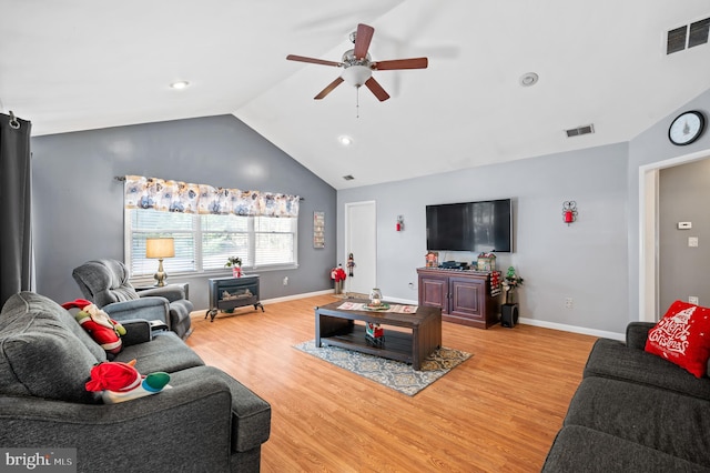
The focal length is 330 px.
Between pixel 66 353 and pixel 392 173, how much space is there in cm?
534

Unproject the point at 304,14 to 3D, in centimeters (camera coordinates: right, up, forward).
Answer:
(-38, 165, 243)

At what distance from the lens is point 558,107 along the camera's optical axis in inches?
143

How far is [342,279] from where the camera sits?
655 centimetres

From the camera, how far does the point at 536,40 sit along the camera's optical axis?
290 centimetres

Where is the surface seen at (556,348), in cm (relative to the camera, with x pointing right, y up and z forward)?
(226, -125, 365)

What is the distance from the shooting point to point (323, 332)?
144 inches

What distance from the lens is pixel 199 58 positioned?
8.61ft

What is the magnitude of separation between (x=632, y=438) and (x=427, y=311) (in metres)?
2.15

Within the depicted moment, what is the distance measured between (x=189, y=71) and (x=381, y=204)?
4.21m

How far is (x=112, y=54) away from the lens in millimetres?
2154

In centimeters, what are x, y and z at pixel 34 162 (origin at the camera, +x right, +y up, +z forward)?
(-367, 85, 373)

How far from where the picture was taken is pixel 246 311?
546 cm

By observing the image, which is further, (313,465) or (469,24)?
(469,24)

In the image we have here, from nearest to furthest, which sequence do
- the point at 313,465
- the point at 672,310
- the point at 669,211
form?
1. the point at 313,465
2. the point at 672,310
3. the point at 669,211

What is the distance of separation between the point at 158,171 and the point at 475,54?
173 inches

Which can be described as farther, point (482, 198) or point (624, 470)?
point (482, 198)

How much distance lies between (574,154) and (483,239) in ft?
5.21

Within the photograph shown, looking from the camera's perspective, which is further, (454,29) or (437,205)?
(437,205)

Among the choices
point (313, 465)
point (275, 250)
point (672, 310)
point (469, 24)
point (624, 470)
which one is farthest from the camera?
point (275, 250)

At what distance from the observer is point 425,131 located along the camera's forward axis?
461cm

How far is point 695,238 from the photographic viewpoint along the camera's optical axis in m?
3.97

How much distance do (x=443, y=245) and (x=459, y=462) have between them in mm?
3813
